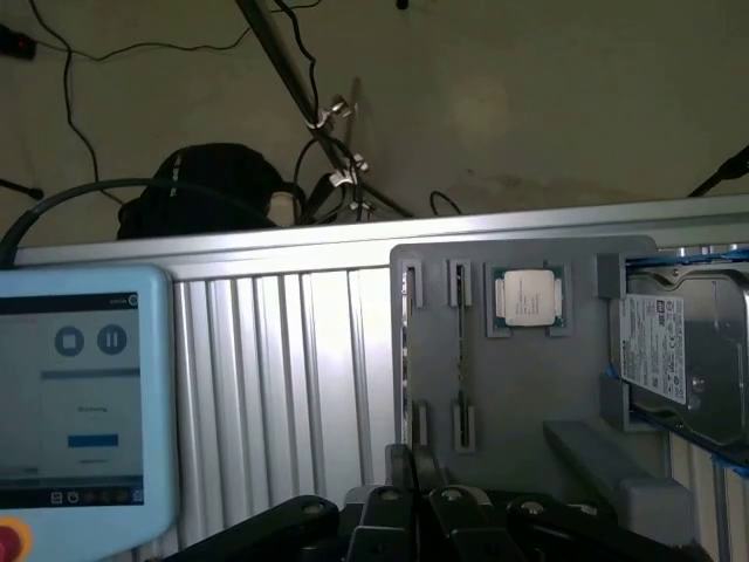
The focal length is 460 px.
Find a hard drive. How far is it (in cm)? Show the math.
Location: (662, 344)
Endpoints: (681, 265), (681, 434)
Apparent size = 434 - 265 = 169 px
Physical size ≈ 10.1 cm
Distance = focal length * physical size / apparent size = 460 * 10.1 / 169 = 27.5 cm
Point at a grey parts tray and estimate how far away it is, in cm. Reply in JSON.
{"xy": [527, 399], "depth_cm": 36.1}
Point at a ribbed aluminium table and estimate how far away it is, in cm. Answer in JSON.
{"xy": [293, 376], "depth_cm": 37.8}
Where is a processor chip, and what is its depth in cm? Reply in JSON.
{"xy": [524, 295], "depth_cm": 34.7}
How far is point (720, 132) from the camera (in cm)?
118.0
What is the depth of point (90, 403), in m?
0.355
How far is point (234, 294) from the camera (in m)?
0.380
